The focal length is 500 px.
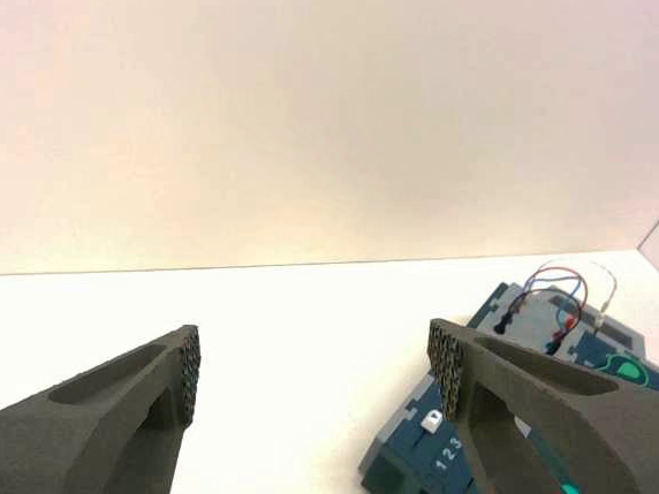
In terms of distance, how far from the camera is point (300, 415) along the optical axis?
1.843ft

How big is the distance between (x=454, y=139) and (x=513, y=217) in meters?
0.197

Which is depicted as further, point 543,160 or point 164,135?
point 543,160

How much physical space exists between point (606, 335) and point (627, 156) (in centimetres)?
28.1

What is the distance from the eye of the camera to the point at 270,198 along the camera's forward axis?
2.117 ft

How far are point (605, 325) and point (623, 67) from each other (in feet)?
1.046

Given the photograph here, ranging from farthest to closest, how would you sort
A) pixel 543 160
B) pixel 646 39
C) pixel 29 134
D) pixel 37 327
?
1. pixel 543 160
2. pixel 646 39
3. pixel 37 327
4. pixel 29 134

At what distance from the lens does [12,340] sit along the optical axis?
21.86 inches

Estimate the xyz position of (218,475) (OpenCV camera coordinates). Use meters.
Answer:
(-0.114, 0.233, 0.495)

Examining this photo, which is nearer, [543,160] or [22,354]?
[22,354]

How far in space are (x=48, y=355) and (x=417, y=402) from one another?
1.373ft

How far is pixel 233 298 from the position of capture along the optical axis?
2.192 feet

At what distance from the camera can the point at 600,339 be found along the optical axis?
2.044 ft

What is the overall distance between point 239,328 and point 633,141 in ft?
1.982

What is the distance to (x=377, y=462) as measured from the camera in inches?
18.93

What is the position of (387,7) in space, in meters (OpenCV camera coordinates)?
(0.058, -0.246, 0.522)

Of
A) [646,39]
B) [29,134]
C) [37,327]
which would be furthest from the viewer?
[646,39]

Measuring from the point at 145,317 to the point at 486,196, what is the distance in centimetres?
50.1

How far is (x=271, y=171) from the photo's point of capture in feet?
2.029

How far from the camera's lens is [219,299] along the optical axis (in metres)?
0.661

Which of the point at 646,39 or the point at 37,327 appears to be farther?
the point at 646,39

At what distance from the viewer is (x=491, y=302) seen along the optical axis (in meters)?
0.636

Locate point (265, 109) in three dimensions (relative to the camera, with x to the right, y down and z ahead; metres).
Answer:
(-0.073, -0.155, 0.562)
